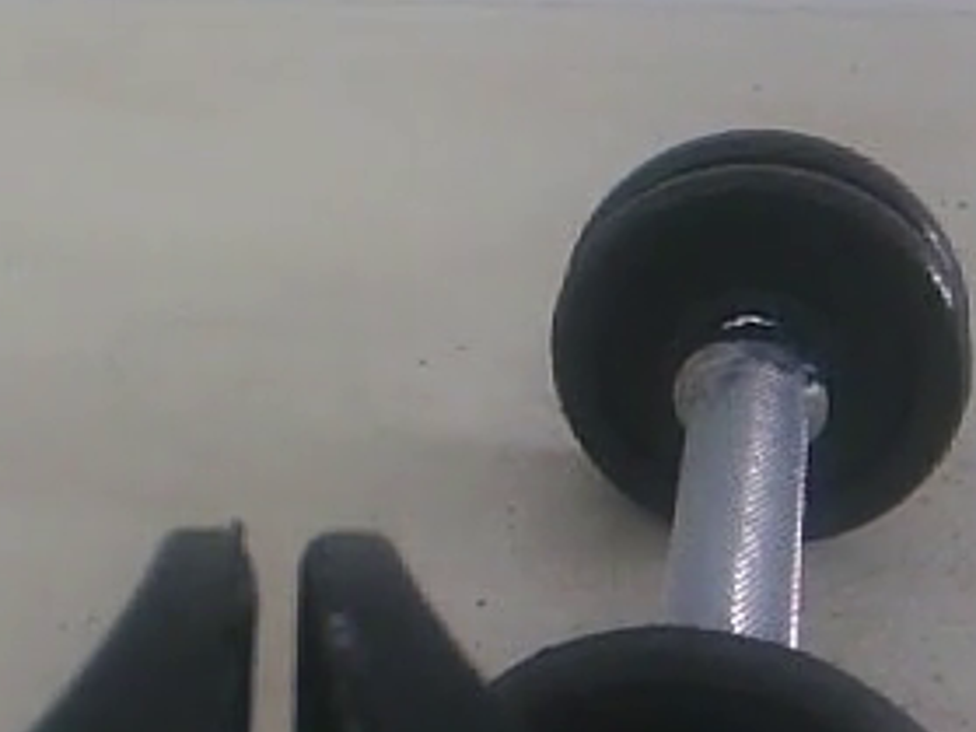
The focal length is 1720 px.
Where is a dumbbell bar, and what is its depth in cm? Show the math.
Pixel: (746, 495)
Endpoints: (679, 479), (807, 496)
Apparent size = √((807 − 679)² + (496 − 479)²) = 129 px
Real size ≈ 2.5 cm
Depth = focal length × real size ÷ apparent size = 1720 × 2.5 ÷ 129 = 33.3 cm
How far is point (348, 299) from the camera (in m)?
0.491
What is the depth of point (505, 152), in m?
0.570
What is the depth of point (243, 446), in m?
0.432
